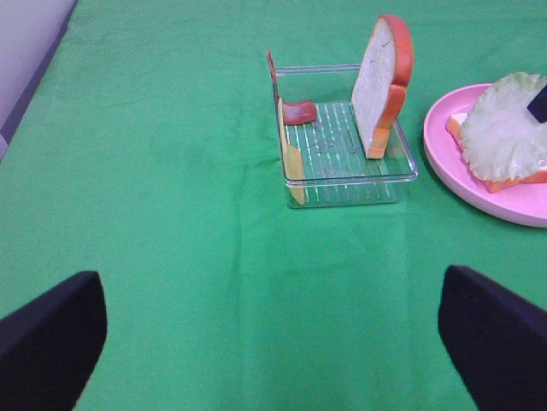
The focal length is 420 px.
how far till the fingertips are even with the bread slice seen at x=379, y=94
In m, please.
approximately 0.346m
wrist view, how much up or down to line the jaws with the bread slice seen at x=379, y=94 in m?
up 0.005m
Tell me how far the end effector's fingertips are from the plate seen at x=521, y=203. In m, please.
approximately 0.412m
